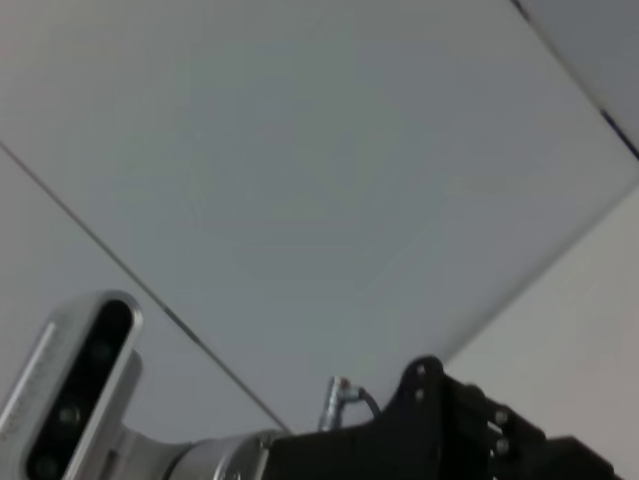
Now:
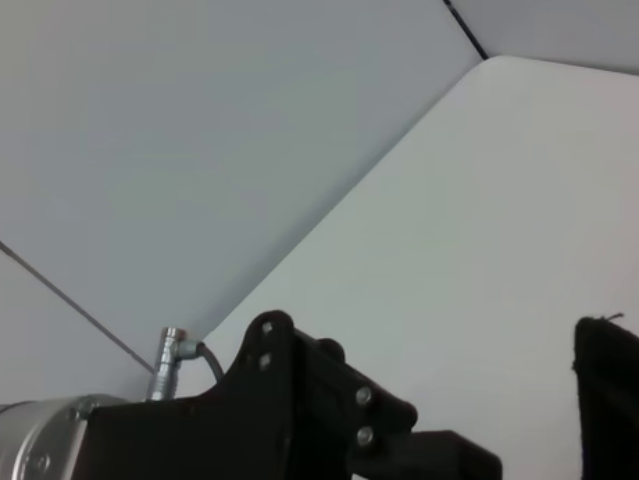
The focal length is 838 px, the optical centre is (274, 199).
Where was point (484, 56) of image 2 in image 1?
out of view
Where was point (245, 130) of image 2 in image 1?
[412, 238]
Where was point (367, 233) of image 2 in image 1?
[533, 339]
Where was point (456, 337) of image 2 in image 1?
[621, 437]
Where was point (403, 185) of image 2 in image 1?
[570, 295]
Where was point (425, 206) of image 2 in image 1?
[592, 314]
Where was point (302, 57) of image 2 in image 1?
[468, 173]
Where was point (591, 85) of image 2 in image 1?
out of view
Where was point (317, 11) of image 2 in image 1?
[482, 131]
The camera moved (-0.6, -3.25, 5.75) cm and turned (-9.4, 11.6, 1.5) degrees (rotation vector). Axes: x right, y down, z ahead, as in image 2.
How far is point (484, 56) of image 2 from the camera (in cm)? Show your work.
Match in image 1: out of view, so can't triangulate
Depth by eye ≈ 76.8 cm
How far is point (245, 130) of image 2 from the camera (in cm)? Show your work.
Match in image 1: (412, 238)
Lens distortion: small
Corrected for the turn = (412, 238) rotated by (9.4, -11.6, -1.5) degrees = (240, 99)
Disparity in y = 99 − 130 = -31 px
Pixels from centre = 99 − 199 = -100 px
Depth = (focal length × move down − pixels from centre × move ahead) ÷ disparity = (838 × (-3.25) − (-100) × 5.75) ÷ (-31) = (-2723.5 − (-575)) ÷ (-31) = -2148.5 ÷ (-31) = 69.3 cm
